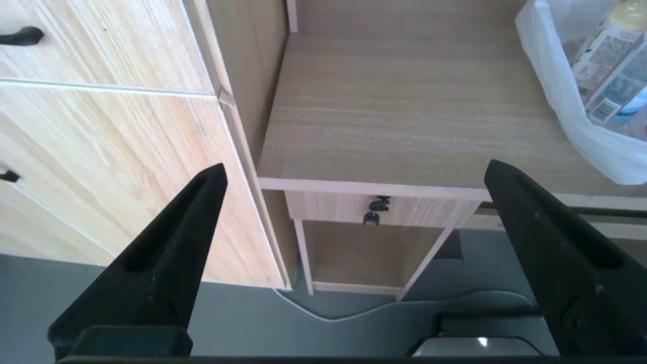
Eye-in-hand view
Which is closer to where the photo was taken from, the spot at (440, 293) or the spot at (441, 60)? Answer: Out of the spot at (440, 293) and the spot at (441, 60), closest to the camera is the spot at (441, 60).
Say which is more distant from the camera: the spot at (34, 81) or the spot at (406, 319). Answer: Seen from the camera, of the spot at (34, 81) and the spot at (406, 319) the further one is the spot at (406, 319).
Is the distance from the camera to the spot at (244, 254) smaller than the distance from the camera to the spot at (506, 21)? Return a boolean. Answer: False
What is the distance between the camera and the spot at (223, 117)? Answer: The depth of the spot at (223, 117) is 40.3cm.
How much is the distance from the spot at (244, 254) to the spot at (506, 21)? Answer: In the real scene, the spot at (244, 254) and the spot at (506, 21) are separated by 74.7cm, point to point.
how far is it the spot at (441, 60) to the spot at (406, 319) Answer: The spot at (406, 319) lies at a distance from the spot at (441, 60) of about 79.2cm.
